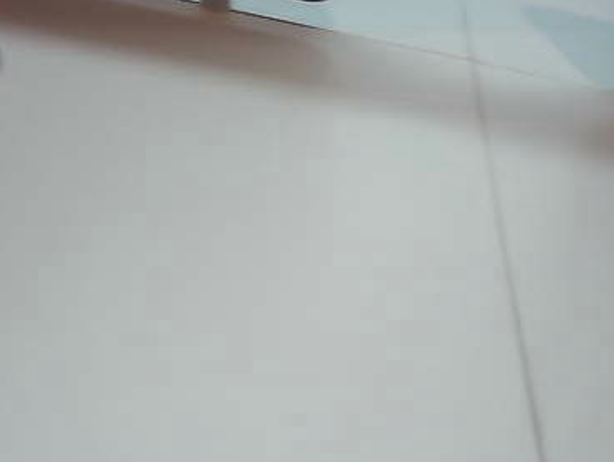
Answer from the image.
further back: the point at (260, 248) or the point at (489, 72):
the point at (489, 72)
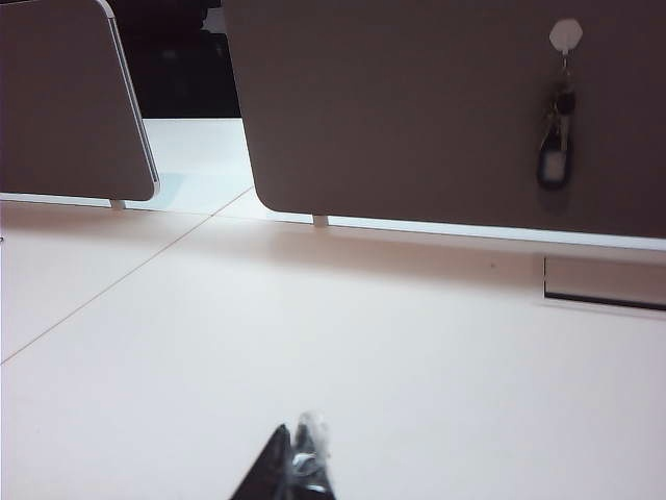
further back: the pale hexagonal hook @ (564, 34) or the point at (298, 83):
the point at (298, 83)
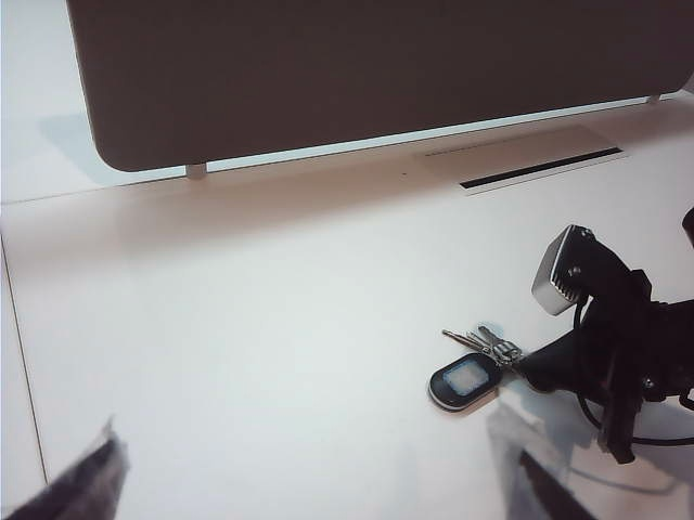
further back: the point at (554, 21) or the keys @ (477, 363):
the point at (554, 21)
